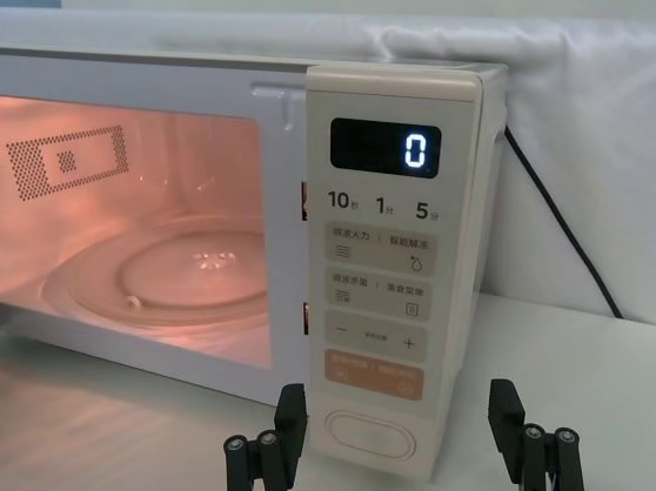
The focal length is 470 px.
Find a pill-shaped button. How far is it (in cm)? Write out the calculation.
Pixel: (370, 438)
Opposite edges: (325, 422), (416, 448)
Size in the image = √((416 − 325)² + (448 − 422)²) = 95 px
Real size ≈ 5.8 cm
Depth = focal length × real size ÷ size in the image = 470 × 5.8 ÷ 95 = 28.7 cm
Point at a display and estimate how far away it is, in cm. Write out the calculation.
Pixel: (386, 147)
Opposite edges: (329, 143), (438, 152)
Size in the image = √((438 − 329)² + (152 − 143)²) = 109 px
Real size ≈ 5.3 cm
Depth = focal length × real size ÷ size in the image = 470 × 5.3 ÷ 109 = 22.9 cm
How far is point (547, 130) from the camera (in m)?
0.462
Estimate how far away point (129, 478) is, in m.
0.299
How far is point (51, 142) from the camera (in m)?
0.470
